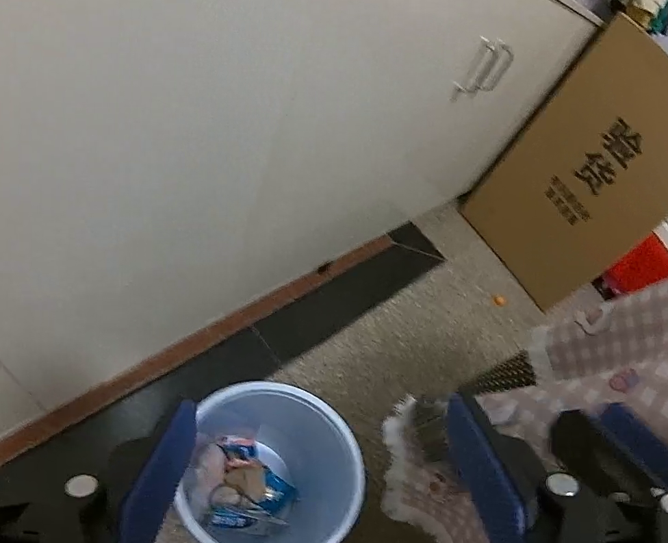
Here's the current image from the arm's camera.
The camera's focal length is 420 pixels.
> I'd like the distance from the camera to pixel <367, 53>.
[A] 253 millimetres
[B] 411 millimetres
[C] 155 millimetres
B
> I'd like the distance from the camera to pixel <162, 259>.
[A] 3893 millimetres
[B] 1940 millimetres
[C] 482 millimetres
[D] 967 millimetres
C
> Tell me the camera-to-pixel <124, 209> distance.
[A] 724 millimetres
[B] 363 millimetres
B
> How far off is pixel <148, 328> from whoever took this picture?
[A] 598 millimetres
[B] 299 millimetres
A
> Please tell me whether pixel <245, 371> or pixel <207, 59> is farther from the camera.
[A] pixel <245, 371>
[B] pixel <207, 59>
A
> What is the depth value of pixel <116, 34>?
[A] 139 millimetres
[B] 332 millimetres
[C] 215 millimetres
C
